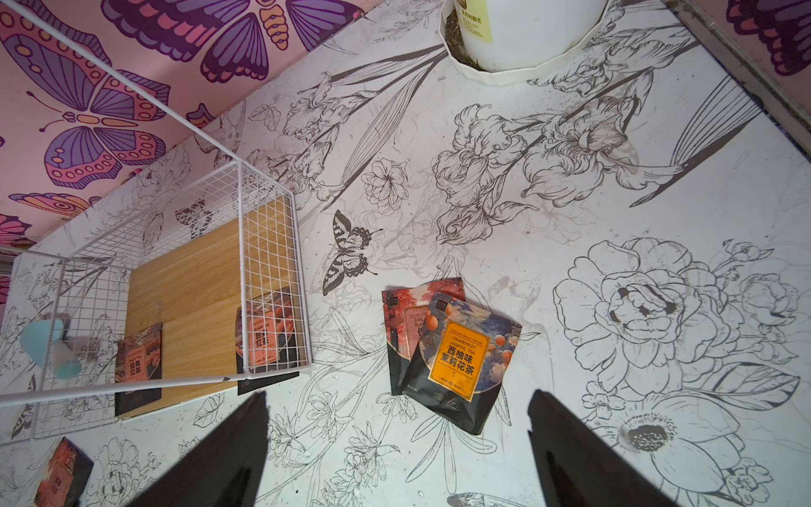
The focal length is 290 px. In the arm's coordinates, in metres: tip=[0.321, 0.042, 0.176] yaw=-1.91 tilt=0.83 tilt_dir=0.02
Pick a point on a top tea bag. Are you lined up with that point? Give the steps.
Top tea bag: pixel (459, 361)
Going straight down, the gripper lands at: (468, 372)
Offset right in the image ≈ -0.007 m
Offset up in the image ≈ 0.008 m
Image right, in the arm's axes = (cos(yaw), sin(yaw)) = (cos(-1.91), sin(-1.91)) = (-0.333, -0.943)
Image up, in the arm's axes = (-sin(yaw), cos(yaw)) = (0.943, -0.333)
Move = offset right · image right + offset up · image up = -0.007 · (-0.333, -0.943) + 0.008 · (0.943, -0.333) = (0.010, 0.004) m
Goal = tip + move = (0.321, 0.042) + (0.010, 0.004) = (0.331, 0.046) m
Distance to move = √(0.010² + 0.004²) = 0.011 m
Lined up (within 0.02 m)? 0.011 < 0.02, so yes
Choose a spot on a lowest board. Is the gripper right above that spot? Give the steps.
Lowest board: pixel (198, 285)
Going straight down, the gripper lands at: (468, 372)
Offset right in the image ≈ -0.337 m
Offset up in the image ≈ 0.085 m
Image right, in the arm's axes = (cos(yaw), sin(yaw)) = (cos(-1.91), sin(-1.91)) = (-0.333, -0.943)
Image up, in the arm's axes = (-sin(yaw), cos(yaw)) = (0.943, -0.333)
Move = offset right · image right + offset up · image up = -0.337 · (-0.333, -0.943) + 0.085 · (0.943, -0.333) = (0.192, 0.289) m
Goal = tip + move = (0.321, 0.042) + (0.192, 0.289) = (0.513, 0.331) m
Distance to move = √(0.192² + 0.289²) = 0.347 m
Lined up (within 0.02 m)? 0.347 ≥ 0.02, so no
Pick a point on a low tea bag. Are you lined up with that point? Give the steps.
Low tea bag: pixel (138, 364)
Going straight down, the gripper lands at: (468, 372)
Offset right in the image ≈ -0.413 m
Offset up in the image ≈ -0.008 m (measured in the arm's xy plane; from this camera angle, the point appears above the landing spot)
Image right, in the arm's axes = (cos(yaw), sin(yaw)) = (cos(-1.91), sin(-1.91)) = (-0.333, -0.943)
Image up, in the arm's axes = (-sin(yaw), cos(yaw)) = (0.943, -0.333)
Move = offset right · image right + offset up · image up = -0.413 · (-0.333, -0.943) + (-0.008) · (0.943, -0.333) = (0.130, 0.392) m
Goal = tip + move = (0.321, 0.042) + (0.130, 0.392) = (0.451, 0.434) m
Distance to move = √(0.130² + 0.392²) = 0.413 m
Lined up (within 0.02 m)? 0.413 ≥ 0.02, so no
